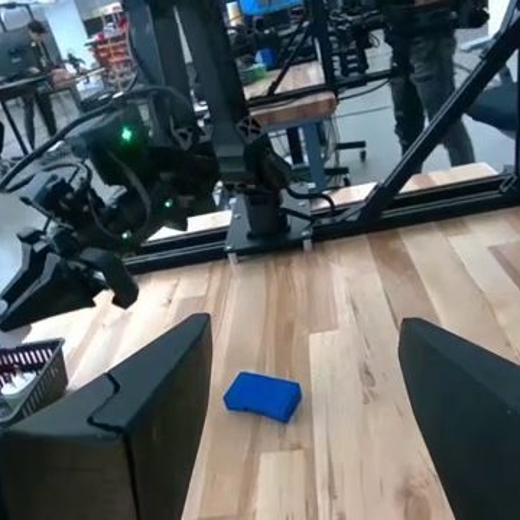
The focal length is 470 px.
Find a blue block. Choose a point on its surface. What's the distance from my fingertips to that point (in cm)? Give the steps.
Where the fingertips would meet: at (310, 345), depth ~ 11.0 cm
Blue block: at (266, 396), depth ~ 40.4 cm
Ahead = object depth - fingertip depth = 40.4 - 11.0 = 29.4 cm
Right of the fingertips ~ -1.1 cm
Down from the fingertips ~ 9.6 cm
Distance = sqrt(ahead**2 + right**2 + down**2) = sqrt(29.4**2 + (-1.1)**2 + 9.6**2) = 30.9 cm
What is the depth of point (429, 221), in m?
0.644
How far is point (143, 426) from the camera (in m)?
0.064
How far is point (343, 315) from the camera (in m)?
0.507
